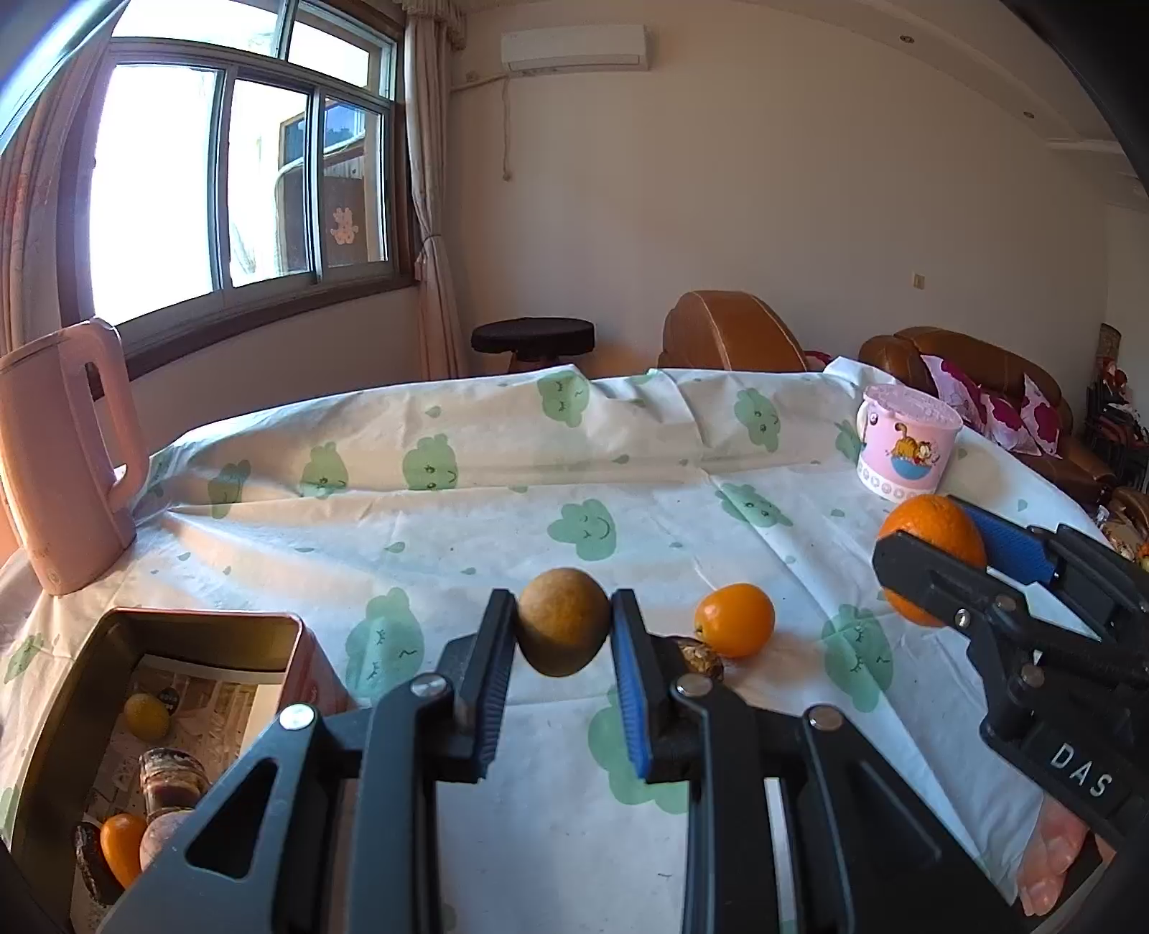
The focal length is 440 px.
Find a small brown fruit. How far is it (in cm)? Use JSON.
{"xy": [561, 621], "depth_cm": 10.5}
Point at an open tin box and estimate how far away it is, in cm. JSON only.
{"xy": [215, 627], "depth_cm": 15.1}
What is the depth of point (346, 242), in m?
1.648
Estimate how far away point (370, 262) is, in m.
1.740
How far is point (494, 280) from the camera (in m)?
2.270
